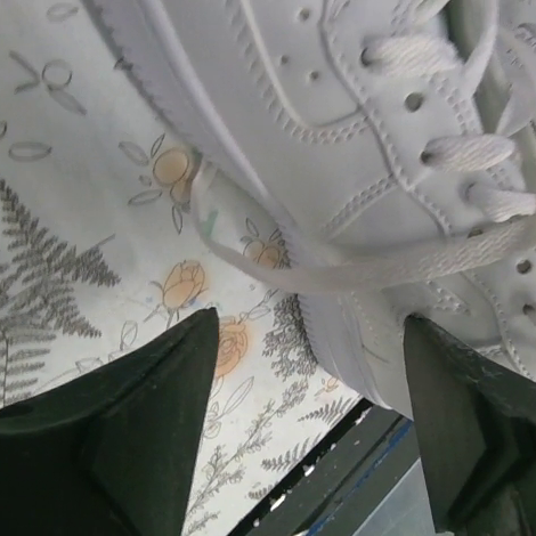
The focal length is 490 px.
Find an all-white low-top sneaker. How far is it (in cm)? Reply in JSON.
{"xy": [387, 134], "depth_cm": 11.8}
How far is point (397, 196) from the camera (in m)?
0.125
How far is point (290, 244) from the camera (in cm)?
18.4
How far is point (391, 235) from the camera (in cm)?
13.2
